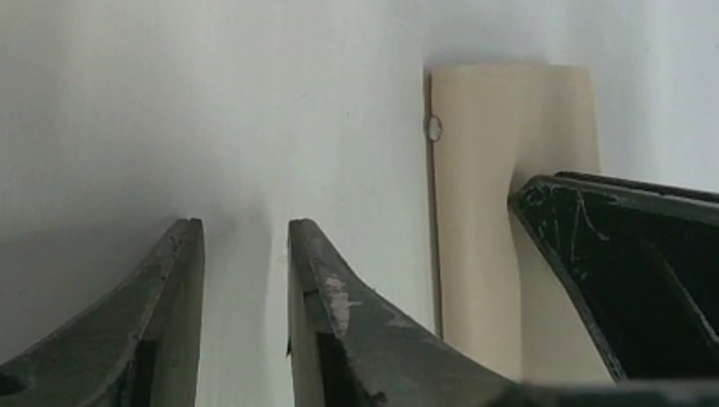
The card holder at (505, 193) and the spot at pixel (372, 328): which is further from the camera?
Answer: The card holder at (505, 193)
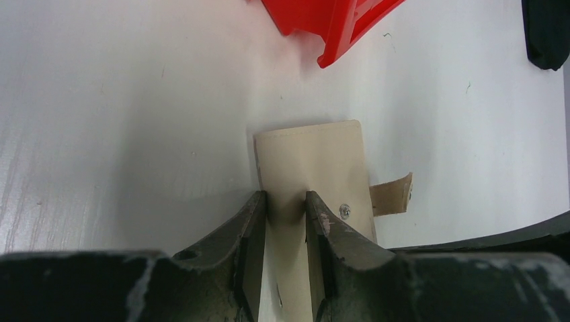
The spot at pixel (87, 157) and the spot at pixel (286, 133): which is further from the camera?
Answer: The spot at pixel (286, 133)
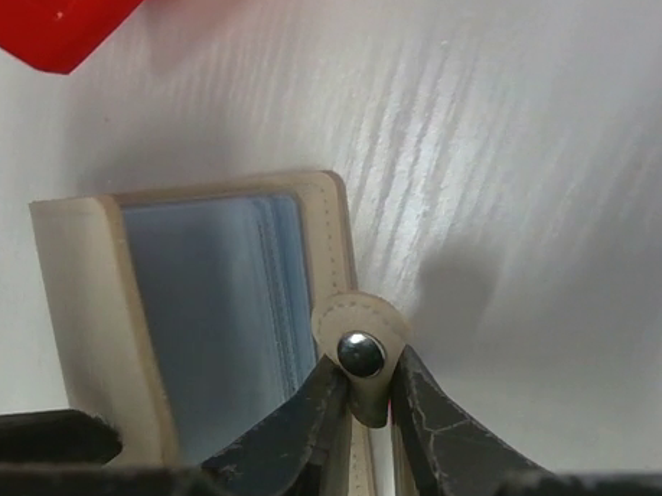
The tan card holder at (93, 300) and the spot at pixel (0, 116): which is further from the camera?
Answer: The spot at pixel (0, 116)
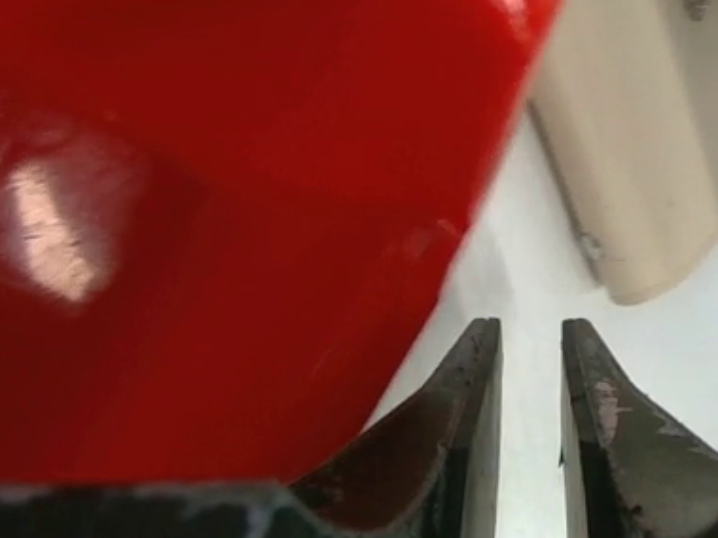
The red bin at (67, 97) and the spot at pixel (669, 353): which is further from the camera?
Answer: The spot at pixel (669, 353)
